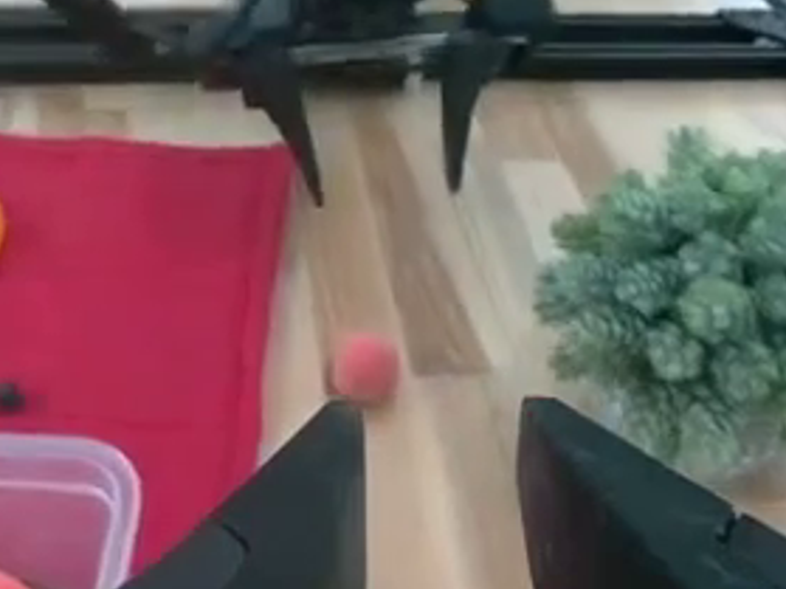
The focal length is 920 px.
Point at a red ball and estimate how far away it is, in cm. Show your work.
Pixel: (367, 364)
Edges: (364, 333), (364, 404)
Size in the image = 404 - 333 = 71 px
True size ≈ 3.2 cm
Distance = focal length * true size / size in the image = 920 * 3.2 / 71 = 41.5 cm
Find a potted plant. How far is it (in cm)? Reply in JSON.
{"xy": [742, 339], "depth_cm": 31.0}
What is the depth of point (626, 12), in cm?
74.9
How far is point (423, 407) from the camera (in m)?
0.424
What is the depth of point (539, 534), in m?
0.094
